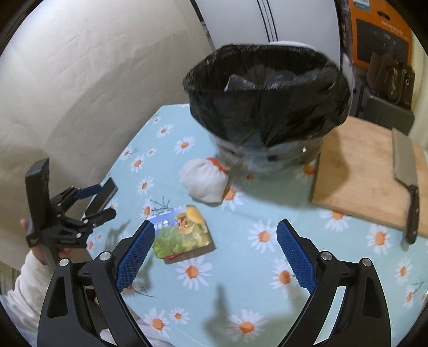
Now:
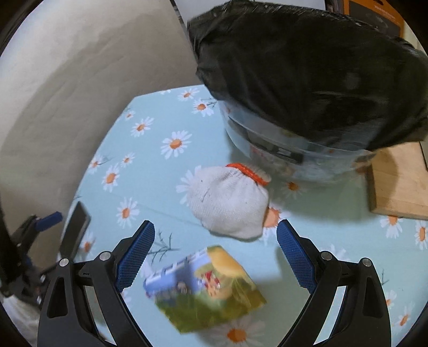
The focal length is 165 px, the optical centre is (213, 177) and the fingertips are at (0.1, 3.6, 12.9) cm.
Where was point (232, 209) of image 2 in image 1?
[201, 181]
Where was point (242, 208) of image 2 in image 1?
[207, 181]
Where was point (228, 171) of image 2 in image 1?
[204, 161]
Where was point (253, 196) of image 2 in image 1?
[215, 176]
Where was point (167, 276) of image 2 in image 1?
[159, 216]
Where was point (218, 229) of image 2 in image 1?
[193, 193]
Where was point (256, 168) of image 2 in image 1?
[221, 161]
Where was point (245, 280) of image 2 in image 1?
[202, 226]
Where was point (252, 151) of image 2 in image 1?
[220, 151]
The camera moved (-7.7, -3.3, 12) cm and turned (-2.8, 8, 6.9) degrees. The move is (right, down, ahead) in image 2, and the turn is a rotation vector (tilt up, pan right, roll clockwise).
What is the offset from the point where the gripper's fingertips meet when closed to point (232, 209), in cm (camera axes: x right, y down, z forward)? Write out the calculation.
In image 1: (201, 181)
Lens distortion: small
Without the rotation = (201, 181) rotated by (2.8, -8, -6.9) degrees = (178, 176)
Parallax in x = 178 - 232 = -54 px
Pixels from centre = 178 - 213 = -35 px
Depth = (focal length * move right - pixels from centre * move ahead) / parallax = (165 * (-7.7) - (-35) * 12) / (-54) = (-1270.5 - (-420)) / (-54) = -850.5 / (-54) = 15.8 cm
Right of the camera = (x - centre x) * depth / focal length = (232 - 213) * 15.8 / 165 = 1.8 cm
Down from the camera = (y - centre y) * depth / focal length = (209 - 177) * 15.8 / 165 = 3.1 cm
From the fingertips = (right, down, depth) - fingertips = (1.8, 3.1, 15.8) - (0.1, 3.6, 12.9) = (1.7, -0.5, 2.9) cm
Between the fingers? no
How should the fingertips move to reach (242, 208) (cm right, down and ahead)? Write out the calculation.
In image 1: (207, 181)
Lens distortion: small
Without the rotation = (207, 181) rotated by (2.8, -8, -6.9) degrees = (184, 175)
Parallax in x = 184 - 242 = -58 px
Pixels from centre = 184 - 213 = -29 px
Depth = (focal length * move right - pixels from centre * move ahead) / parallax = (165 * (-7.7) - (-29) * 12) / (-58) = (-1270.5 - (-348)) / (-58) = -922.5 / (-58) = 15.9 cm
Right of the camera = (x - centre x) * depth / focal length = (242 - 213) * 15.9 / 165 = 2.8 cm
Down from the camera = (y - centre y) * depth / focal length = (208 - 177) * 15.9 / 165 = 3.0 cm
From the fingertips = (right, down, depth) - fingertips = (2.8, 3.0, 15.9) - (0.1, 3.6, 12.9) = (2.7, -0.6, 3.0) cm
Between the fingers? no
